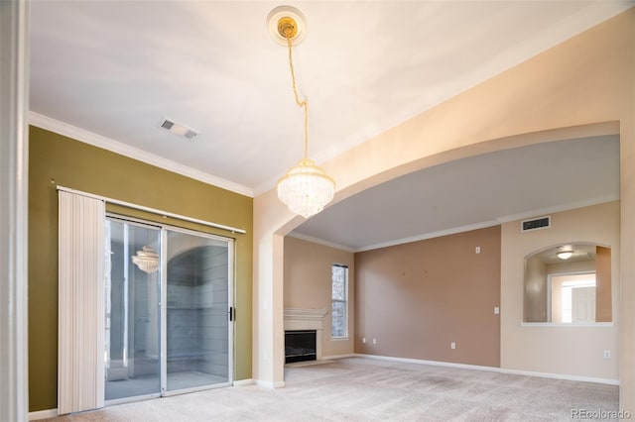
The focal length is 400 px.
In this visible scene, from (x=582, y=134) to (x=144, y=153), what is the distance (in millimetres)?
4503

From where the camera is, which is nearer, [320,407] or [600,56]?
[600,56]

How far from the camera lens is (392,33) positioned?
113 inches

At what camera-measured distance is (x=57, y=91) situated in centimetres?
354

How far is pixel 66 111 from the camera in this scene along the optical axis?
3.90 metres

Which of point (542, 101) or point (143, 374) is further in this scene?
point (143, 374)

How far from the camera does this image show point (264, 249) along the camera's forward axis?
6023 millimetres

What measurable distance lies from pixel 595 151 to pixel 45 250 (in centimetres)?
618

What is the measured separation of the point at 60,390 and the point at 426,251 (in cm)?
739

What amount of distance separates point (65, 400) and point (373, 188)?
452 centimetres

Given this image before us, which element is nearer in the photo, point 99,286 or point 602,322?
point 99,286

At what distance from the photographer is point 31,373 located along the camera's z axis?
3.67m

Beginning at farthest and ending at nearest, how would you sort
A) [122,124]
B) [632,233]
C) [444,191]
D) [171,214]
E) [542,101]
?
[444,191] > [171,214] > [122,124] > [542,101] > [632,233]

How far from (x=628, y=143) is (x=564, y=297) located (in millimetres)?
9193

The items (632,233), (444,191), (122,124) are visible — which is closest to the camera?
(632,233)

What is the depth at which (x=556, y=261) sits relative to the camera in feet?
31.5

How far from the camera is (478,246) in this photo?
326 inches

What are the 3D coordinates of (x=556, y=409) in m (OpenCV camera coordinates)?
(2.77, 2.31, 4.64)

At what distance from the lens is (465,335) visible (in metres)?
8.15

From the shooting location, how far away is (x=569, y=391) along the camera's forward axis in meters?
5.64

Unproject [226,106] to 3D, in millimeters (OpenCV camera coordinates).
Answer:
(-876, -1010, 3861)

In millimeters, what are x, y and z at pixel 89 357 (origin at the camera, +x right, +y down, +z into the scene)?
(-2323, 1493, 4082)

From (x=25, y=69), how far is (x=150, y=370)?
4.98 metres
